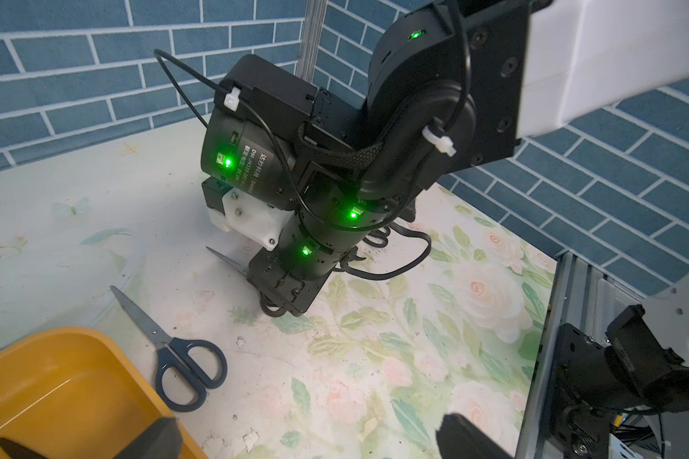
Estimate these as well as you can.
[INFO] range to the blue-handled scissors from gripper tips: 23.9 centimetres.
